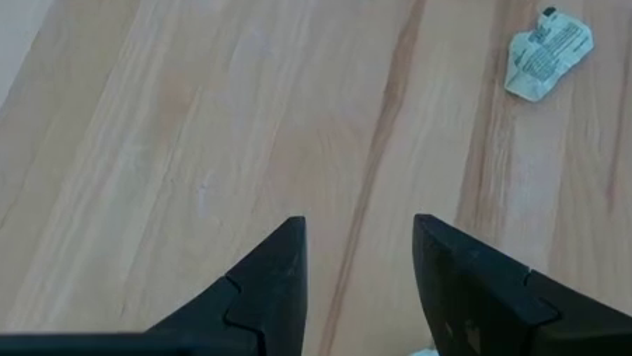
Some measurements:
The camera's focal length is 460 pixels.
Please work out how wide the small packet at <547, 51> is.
That'd be about 3.1 cm.

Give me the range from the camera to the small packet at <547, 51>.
The small packet at <547, 51> sits about 23.1 cm away.

